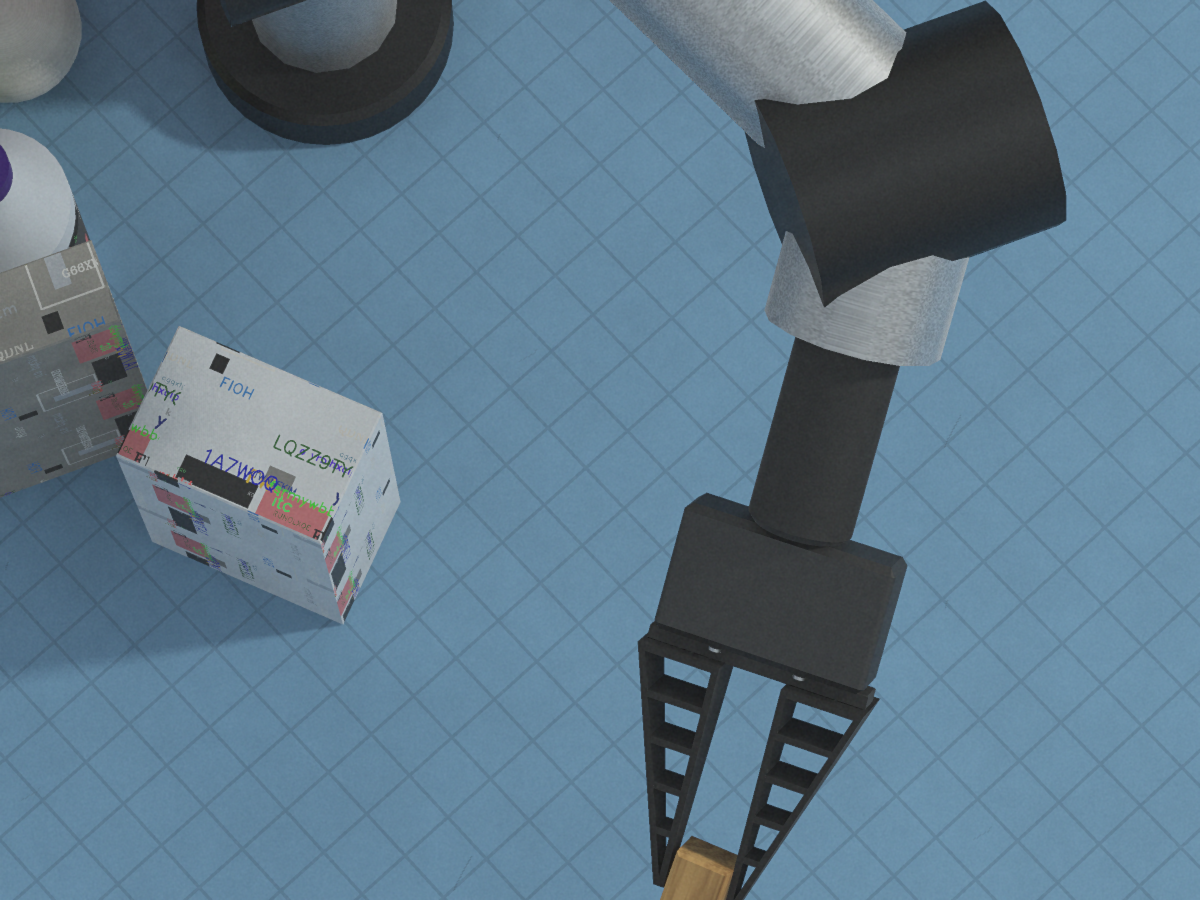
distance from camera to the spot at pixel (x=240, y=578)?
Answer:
Looking through the camera, the spot at pixel (x=240, y=578) is about 7.1 ft away.
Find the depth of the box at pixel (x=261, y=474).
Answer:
From the viewpoint of this photo, the box at pixel (x=261, y=474) is 6.6 ft away.
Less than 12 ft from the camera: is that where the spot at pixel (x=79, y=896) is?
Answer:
yes
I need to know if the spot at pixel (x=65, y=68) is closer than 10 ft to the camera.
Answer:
yes
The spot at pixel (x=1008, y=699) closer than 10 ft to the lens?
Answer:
yes
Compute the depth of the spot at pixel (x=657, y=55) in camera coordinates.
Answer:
The distance from the camera to the spot at pixel (x=657, y=55) is 7.3 ft.
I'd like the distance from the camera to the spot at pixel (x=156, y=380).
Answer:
The camera's distance to the spot at pixel (x=156, y=380) comes out to 6.7 ft.
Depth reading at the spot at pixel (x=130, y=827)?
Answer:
The spot at pixel (x=130, y=827) is at a depth of 7.0 ft.
